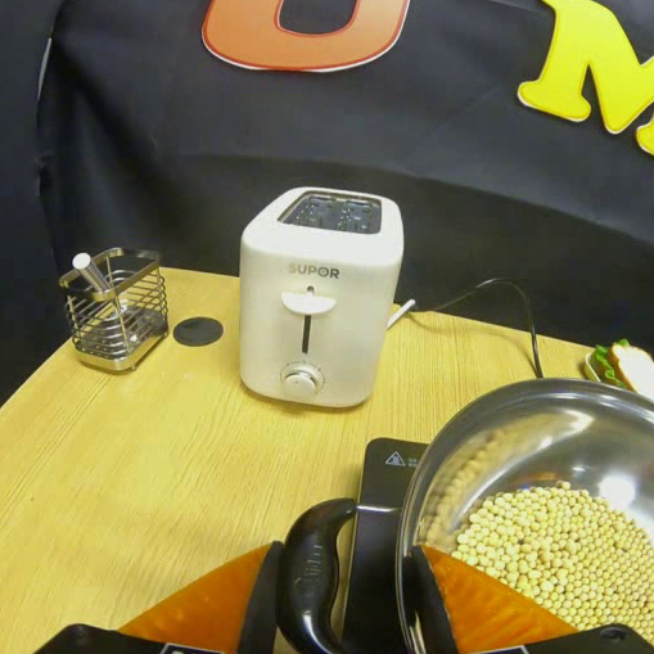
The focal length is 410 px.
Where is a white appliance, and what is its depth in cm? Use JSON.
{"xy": [320, 251], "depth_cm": 25.9}
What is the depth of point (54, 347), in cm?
57.0
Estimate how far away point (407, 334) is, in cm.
46.9
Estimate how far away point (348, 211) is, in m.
0.347
